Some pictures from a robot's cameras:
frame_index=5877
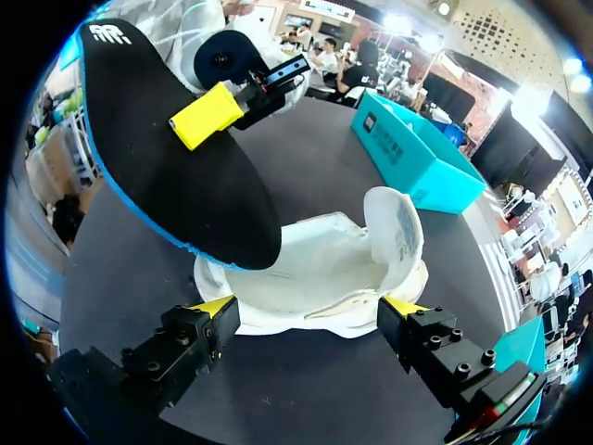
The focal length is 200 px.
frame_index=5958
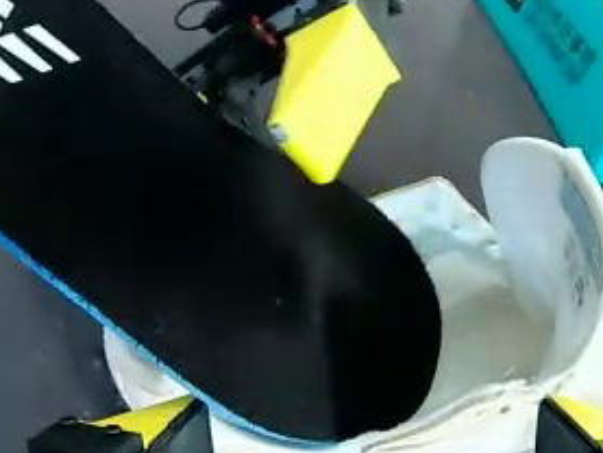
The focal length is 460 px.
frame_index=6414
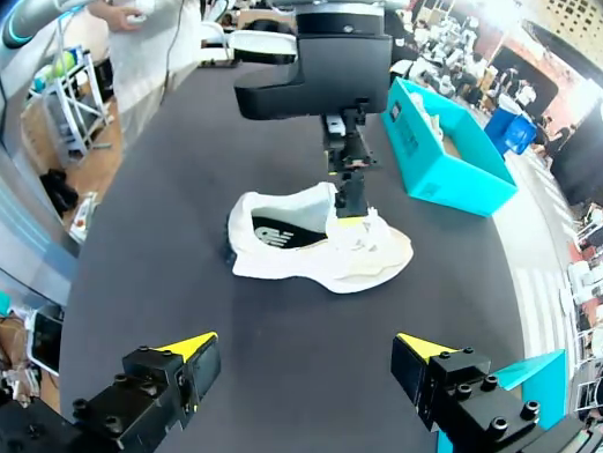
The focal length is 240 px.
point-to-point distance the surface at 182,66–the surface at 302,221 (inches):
36.9
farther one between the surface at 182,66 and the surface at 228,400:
surface at 182,66
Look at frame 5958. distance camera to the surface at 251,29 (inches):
6.8
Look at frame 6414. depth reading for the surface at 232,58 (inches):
49.0
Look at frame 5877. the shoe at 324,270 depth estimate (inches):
8.0
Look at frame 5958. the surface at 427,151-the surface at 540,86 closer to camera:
surface at 427,151
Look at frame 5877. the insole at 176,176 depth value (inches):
2.7
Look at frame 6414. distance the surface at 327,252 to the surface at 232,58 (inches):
60.8
